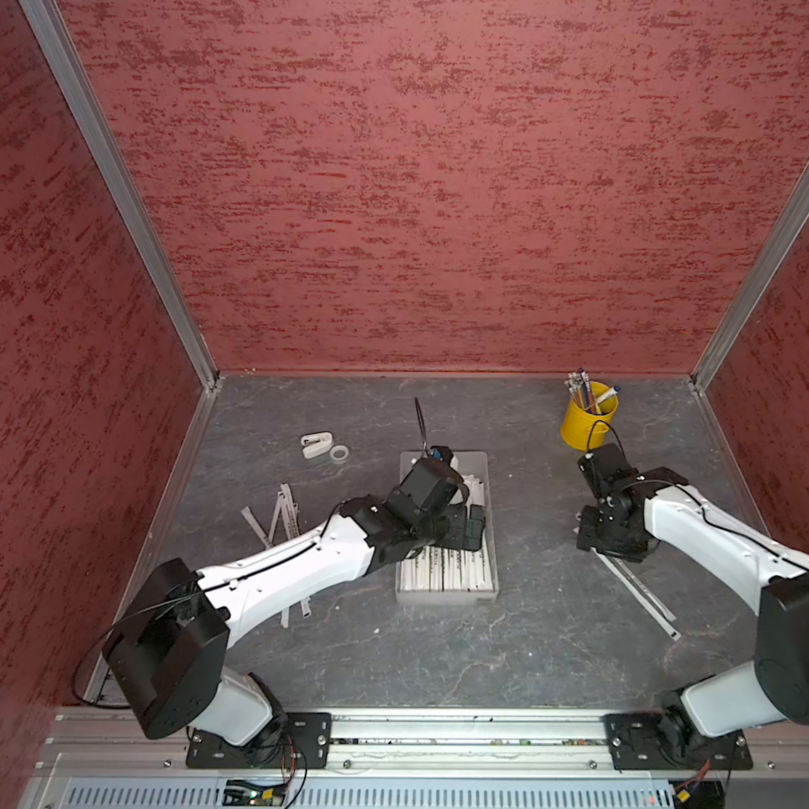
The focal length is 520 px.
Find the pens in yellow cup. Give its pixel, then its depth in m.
(577, 383), 0.977 m
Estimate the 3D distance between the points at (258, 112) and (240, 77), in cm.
5.0
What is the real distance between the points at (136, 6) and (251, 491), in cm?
78.4
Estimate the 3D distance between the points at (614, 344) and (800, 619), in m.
0.842
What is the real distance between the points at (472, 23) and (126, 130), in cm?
57.8
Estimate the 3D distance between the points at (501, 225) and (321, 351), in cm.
51.2
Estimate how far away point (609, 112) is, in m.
0.815
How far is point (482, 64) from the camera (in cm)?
76.5
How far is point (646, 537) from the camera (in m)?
0.801
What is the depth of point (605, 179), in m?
0.898
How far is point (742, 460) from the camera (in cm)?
112.2
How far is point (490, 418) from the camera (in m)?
1.152
